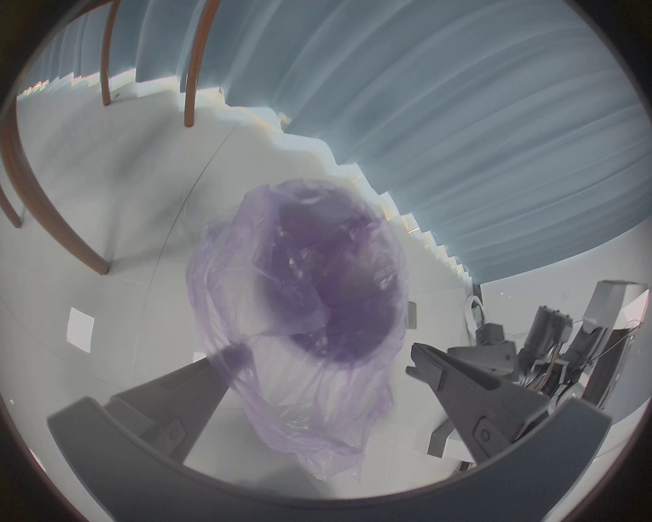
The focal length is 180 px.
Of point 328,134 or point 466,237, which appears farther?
point 466,237

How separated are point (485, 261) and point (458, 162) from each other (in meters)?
0.981

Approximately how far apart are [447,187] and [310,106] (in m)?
0.584

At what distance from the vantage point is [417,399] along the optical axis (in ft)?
1.925

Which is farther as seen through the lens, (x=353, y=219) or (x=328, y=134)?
(x=328, y=134)

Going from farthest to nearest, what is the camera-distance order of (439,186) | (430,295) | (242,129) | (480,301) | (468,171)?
(480,301) > (430,295) > (439,186) > (468,171) > (242,129)

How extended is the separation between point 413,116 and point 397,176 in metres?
0.227

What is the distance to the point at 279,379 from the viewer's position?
0.972 ft

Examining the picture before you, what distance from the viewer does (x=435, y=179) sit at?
598mm

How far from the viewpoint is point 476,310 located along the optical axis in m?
1.216

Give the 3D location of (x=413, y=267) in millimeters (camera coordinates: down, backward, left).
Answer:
(28, -781, -412)

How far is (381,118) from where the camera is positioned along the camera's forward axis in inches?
16.19

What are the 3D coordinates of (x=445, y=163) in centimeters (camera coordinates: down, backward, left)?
(-36.8, -52.4, -44.5)

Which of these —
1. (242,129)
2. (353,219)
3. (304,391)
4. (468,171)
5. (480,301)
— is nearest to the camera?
(353,219)

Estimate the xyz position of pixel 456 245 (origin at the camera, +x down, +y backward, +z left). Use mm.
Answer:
(-105, -950, -819)

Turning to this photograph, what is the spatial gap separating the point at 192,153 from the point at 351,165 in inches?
22.96

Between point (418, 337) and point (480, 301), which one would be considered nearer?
point (418, 337)

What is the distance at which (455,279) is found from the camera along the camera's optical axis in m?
1.165

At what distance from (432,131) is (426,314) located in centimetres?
76.7

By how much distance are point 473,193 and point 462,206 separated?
87 mm

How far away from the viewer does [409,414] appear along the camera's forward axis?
1.757 feet

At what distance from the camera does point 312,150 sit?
0.586 metres

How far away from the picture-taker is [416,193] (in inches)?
26.75
